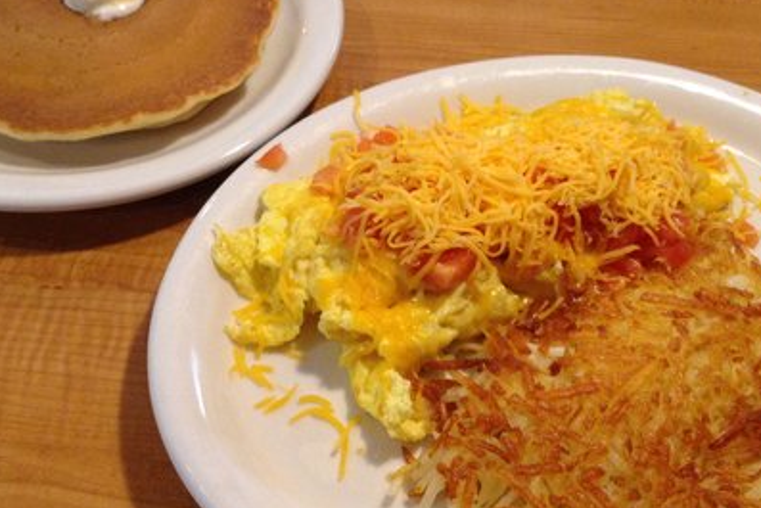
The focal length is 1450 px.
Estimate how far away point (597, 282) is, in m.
0.473
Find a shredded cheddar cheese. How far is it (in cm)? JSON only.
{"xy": [526, 179], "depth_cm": 46.4}
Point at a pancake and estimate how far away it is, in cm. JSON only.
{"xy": [81, 56], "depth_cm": 54.8}
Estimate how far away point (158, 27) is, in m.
0.562
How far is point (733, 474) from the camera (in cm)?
42.7
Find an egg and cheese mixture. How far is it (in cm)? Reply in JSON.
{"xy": [466, 232], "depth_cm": 45.4}
